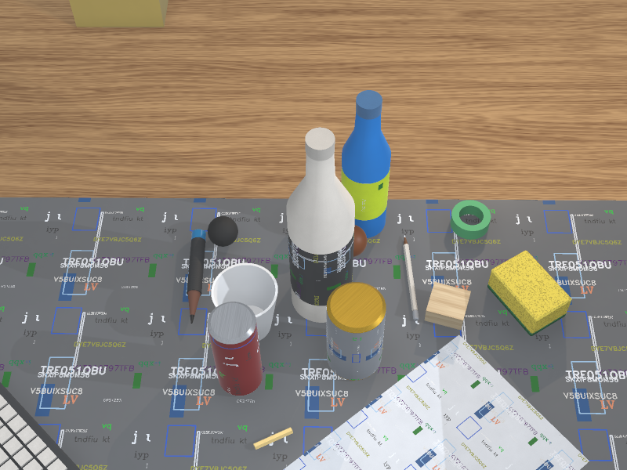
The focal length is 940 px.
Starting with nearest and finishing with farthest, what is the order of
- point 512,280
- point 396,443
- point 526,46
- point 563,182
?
point 396,443, point 512,280, point 563,182, point 526,46

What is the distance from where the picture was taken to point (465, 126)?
2535 mm

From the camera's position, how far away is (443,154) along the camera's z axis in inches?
97.60

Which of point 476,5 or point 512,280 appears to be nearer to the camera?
point 512,280

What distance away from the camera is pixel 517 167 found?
2.451 meters

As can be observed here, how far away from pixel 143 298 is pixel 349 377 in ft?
0.931

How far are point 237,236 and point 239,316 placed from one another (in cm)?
22.3

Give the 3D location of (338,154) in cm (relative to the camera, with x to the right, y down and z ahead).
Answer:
(6.7, -21.2, 248.3)

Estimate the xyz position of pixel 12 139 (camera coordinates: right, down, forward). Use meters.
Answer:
(-0.808, -0.255, 2.528)

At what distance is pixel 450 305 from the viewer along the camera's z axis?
1153 millimetres

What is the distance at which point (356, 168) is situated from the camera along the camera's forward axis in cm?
113.1

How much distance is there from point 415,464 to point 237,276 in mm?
304

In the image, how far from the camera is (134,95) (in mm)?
2618

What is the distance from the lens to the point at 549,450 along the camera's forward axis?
1.069 meters

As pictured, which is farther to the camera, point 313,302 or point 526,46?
point 526,46

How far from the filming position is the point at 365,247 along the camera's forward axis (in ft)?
4.048

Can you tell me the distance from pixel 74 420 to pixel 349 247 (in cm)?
38.0
